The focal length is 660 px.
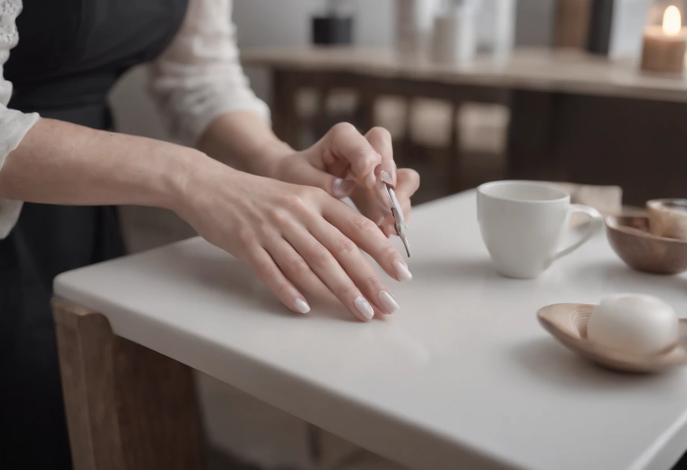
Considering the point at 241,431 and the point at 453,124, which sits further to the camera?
the point at 453,124

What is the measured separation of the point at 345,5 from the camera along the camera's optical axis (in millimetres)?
2730

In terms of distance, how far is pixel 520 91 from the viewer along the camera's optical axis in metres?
1.94

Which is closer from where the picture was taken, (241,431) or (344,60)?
(241,431)

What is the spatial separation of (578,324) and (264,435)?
3.71ft

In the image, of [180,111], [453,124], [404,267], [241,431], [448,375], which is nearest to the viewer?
[448,375]

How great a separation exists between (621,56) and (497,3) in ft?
1.36

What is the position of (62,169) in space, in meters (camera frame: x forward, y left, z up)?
(0.62, 0.26, 0.06)

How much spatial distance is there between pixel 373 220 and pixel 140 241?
2248 millimetres

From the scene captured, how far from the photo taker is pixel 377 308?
1.77 feet

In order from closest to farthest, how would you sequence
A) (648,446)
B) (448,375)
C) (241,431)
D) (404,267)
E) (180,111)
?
(648,446)
(448,375)
(404,267)
(180,111)
(241,431)

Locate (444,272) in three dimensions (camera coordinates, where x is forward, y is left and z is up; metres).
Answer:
(0.63, -0.10, -0.04)

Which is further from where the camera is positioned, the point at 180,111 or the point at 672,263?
the point at 180,111

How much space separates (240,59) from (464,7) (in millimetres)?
752

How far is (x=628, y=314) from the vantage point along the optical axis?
0.44 meters

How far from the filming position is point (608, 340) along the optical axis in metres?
0.45

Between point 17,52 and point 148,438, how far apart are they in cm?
48

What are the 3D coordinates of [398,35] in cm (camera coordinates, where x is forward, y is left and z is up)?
(223, -19, 67)

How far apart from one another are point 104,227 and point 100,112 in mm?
169

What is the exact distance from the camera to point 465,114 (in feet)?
6.38

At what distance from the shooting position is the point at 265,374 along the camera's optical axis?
466 mm

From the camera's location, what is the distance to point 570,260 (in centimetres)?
67

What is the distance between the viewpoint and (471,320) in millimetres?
530
